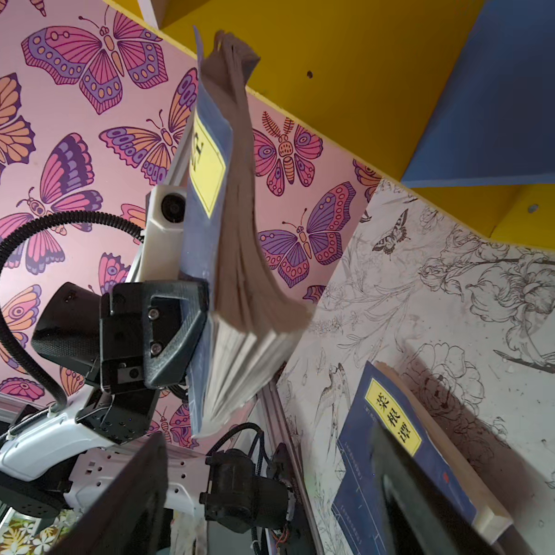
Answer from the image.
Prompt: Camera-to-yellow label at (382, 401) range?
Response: About 14.6 inches.

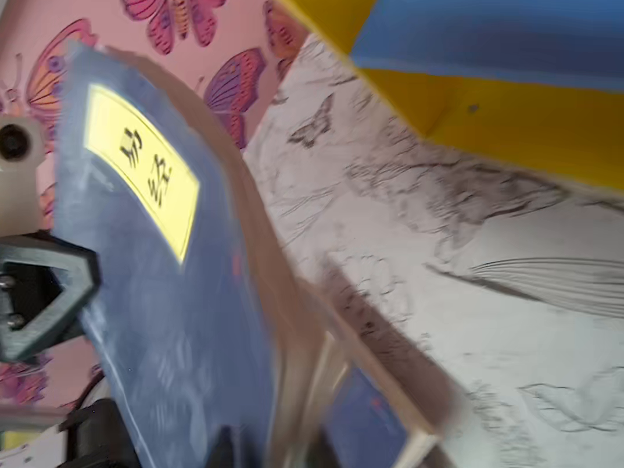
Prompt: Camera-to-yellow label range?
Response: About 6.3 inches.

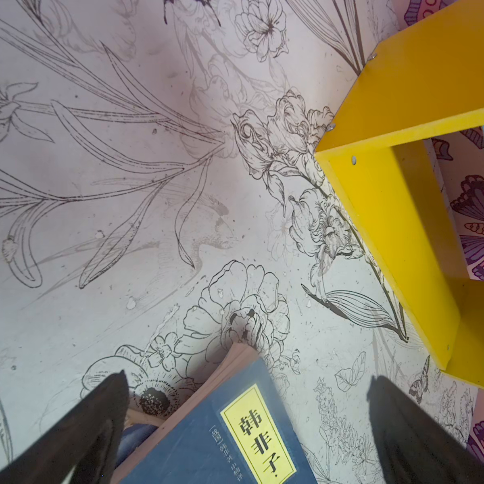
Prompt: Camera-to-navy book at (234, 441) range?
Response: About 7.5 inches.

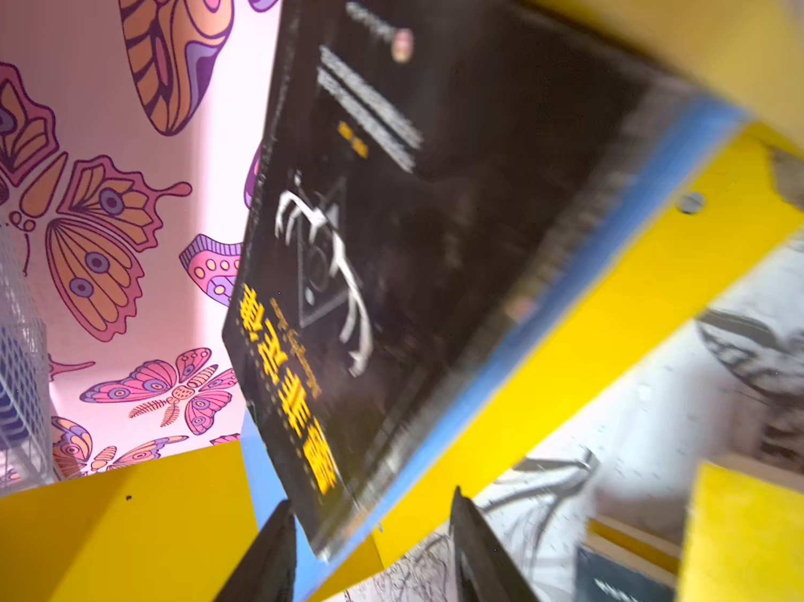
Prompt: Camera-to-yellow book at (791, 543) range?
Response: About 5.1 inches.

